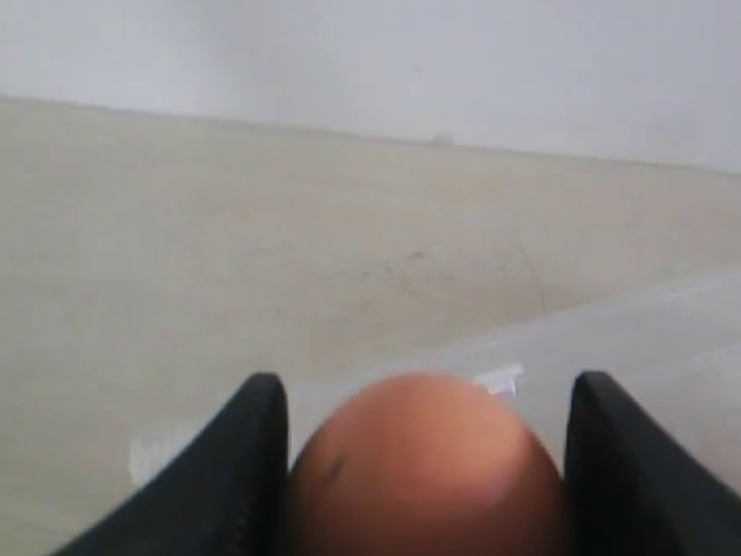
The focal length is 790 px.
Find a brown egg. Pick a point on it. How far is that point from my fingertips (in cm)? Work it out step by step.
Where the fingertips would meet: pixel (430, 429), depth ~ 12.0 cm
Brown egg: pixel (427, 526), depth ~ 9.1 cm
Ahead = object depth - fingertip depth = 9.1 - 12.0 = -2.9 cm
Right of the fingertips ~ 0.0 cm
Down from the fingertips ~ 0.3 cm
Total distance = sqrt(ahead**2 + right**2 + down**2) = sqrt((-2.9)**2 + 0.0**2 + 0.3**2) = 2.9 cm
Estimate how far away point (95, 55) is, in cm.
65.9
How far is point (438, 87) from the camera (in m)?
0.579
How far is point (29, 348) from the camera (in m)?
0.505
